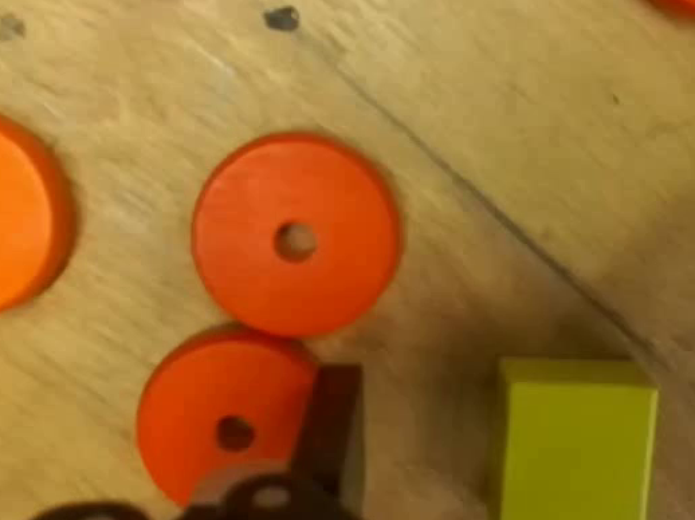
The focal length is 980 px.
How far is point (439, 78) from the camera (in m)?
0.176
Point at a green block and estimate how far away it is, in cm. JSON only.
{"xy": [576, 401], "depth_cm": 17.4}
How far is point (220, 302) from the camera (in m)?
0.173
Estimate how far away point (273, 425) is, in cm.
17.8
